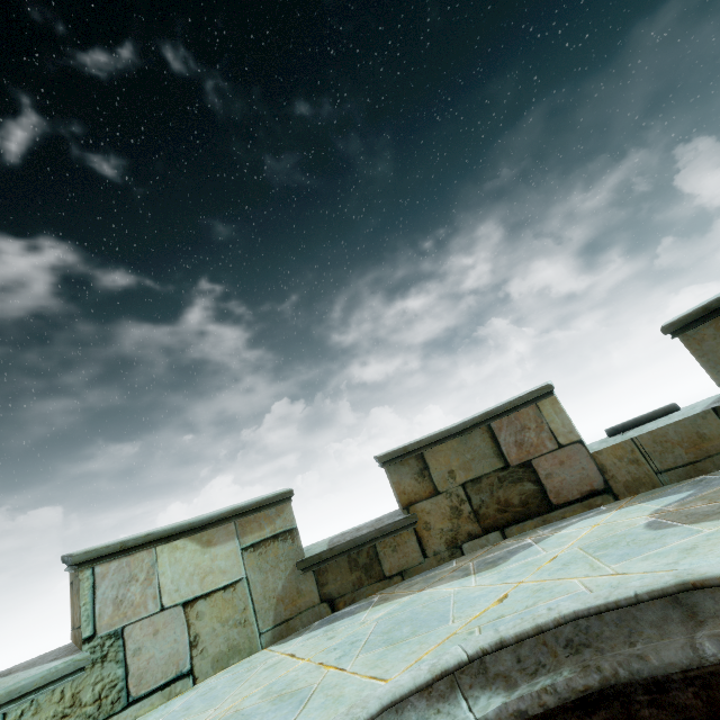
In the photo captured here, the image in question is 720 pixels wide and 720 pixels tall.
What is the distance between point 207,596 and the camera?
147 inches

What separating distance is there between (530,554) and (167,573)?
3545 millimetres

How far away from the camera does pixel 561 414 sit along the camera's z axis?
14.3 ft

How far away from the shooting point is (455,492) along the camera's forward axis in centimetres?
454

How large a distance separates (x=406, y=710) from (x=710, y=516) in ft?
7.62

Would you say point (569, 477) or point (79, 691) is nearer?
point (79, 691)

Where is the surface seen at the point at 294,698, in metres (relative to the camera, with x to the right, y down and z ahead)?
(-0.40, 2.05, 2.19)

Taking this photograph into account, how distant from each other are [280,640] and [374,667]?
2.14m

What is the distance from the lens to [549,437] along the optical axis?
171 inches

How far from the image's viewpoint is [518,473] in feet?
14.4

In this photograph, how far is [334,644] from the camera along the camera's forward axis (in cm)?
292

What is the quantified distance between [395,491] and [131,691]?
3.12 meters

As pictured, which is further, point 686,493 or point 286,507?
point 286,507

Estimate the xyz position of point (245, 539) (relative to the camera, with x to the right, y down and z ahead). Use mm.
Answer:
(-1305, 2050, 4113)

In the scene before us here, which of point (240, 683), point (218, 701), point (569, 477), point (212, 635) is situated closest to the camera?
point (218, 701)

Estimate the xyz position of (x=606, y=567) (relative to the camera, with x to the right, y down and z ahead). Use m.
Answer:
(1.54, 1.30, 2.25)

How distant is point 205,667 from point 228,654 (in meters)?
0.22

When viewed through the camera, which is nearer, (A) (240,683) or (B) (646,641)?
(B) (646,641)

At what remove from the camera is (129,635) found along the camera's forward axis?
3285mm

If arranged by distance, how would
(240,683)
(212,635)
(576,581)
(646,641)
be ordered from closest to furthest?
1. (646,641)
2. (576,581)
3. (240,683)
4. (212,635)

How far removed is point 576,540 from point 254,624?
327 centimetres

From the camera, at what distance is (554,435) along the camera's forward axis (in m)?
4.33

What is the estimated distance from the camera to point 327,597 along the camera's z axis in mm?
4082
